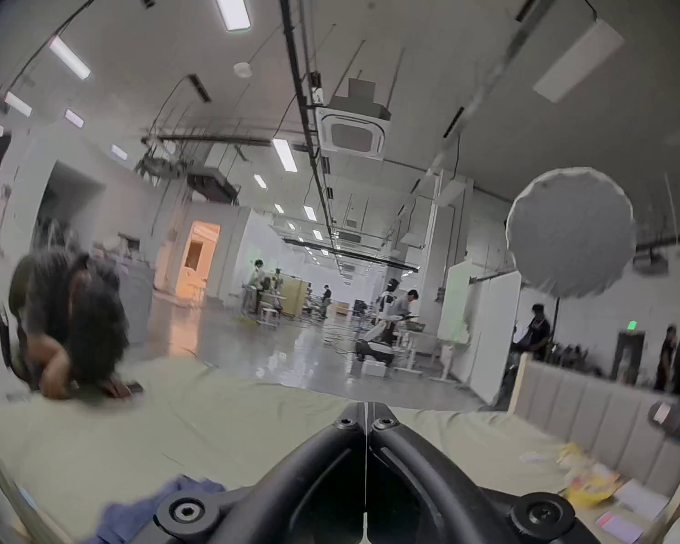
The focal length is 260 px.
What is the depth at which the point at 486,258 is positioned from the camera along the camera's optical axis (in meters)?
6.153

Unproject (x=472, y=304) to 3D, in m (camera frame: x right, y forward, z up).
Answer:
(2.342, 4.161, -0.559)

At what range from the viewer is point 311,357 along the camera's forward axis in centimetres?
363.5

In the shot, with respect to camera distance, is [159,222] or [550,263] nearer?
[550,263]

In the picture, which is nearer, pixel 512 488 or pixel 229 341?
pixel 512 488

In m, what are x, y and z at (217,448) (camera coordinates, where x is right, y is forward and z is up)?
(-0.327, 0.514, -0.439)

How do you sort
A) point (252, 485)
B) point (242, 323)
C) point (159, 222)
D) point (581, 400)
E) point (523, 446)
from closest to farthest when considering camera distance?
point (252, 485)
point (581, 400)
point (523, 446)
point (242, 323)
point (159, 222)

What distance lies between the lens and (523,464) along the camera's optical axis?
66.4cm

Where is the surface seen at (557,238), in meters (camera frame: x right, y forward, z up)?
(1.191, 1.089, 0.212)

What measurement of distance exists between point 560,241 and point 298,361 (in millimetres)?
3124

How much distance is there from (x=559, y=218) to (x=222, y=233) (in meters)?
7.227

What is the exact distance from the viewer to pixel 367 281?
717.1cm

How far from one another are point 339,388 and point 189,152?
282.38 inches

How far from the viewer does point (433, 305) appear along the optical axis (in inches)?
215.40

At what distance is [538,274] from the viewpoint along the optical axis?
4.032 feet

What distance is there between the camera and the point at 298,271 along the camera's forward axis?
7.236 meters

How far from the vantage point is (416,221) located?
698.8cm

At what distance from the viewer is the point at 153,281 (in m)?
2.303

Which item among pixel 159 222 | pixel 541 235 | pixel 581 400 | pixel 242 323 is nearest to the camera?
pixel 581 400

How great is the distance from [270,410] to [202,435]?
31.3cm

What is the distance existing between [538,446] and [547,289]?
907 mm

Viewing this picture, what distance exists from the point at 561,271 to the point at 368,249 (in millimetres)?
6126
